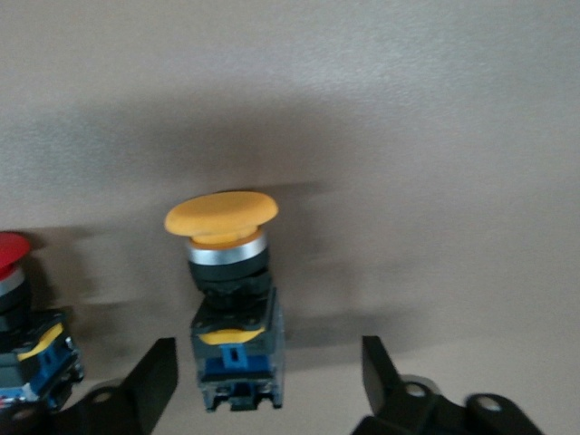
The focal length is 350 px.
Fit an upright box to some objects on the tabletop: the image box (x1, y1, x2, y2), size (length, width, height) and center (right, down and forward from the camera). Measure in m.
- yellow push button switch: [165, 191, 278, 246]; [0.038, 0.015, 0.026]; [-0.024, -0.001, 0.132] m

